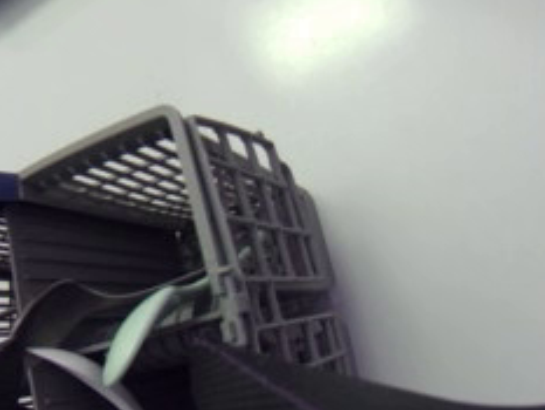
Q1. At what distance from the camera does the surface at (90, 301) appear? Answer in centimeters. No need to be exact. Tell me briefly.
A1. Measured from the camera, the surface at (90, 301) is 17 cm away.

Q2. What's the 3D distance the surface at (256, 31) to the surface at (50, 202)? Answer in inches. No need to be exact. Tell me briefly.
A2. distance from the surface at (256, 31) to the surface at (50, 202) is roughly 6 in

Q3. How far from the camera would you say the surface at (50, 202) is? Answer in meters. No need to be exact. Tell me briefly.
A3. Looking through the camera, the surface at (50, 202) is about 0.17 m away.

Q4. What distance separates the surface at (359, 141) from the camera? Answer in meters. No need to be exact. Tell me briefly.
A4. The range from the camera to the surface at (359, 141) is 0.24 m.

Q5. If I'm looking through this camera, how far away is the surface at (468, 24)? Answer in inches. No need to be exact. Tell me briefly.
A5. The surface at (468, 24) has a depth from the camera of 9 in.

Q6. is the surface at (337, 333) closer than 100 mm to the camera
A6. No

